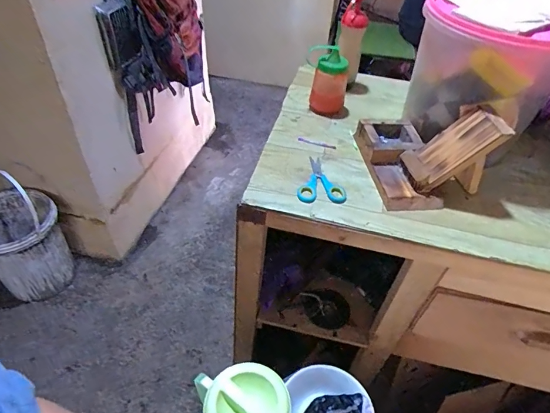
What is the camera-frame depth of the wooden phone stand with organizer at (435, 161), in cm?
64.6
